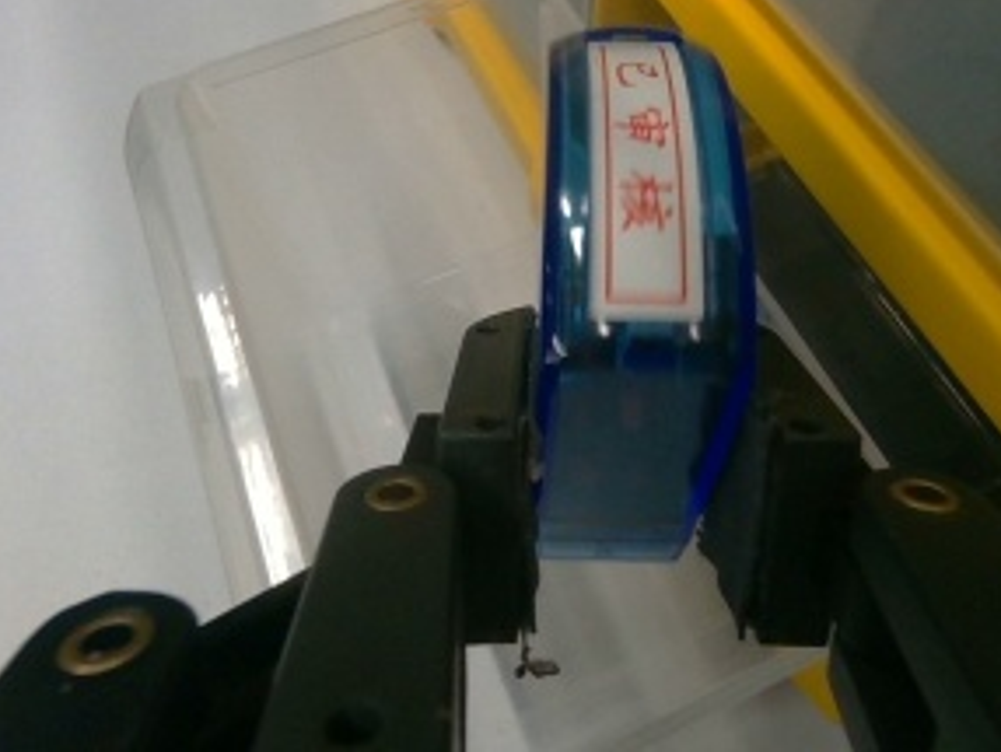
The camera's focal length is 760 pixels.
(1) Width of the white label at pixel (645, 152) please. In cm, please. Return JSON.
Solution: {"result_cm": 1.1}
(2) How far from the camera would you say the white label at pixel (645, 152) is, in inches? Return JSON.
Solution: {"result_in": 3.1}
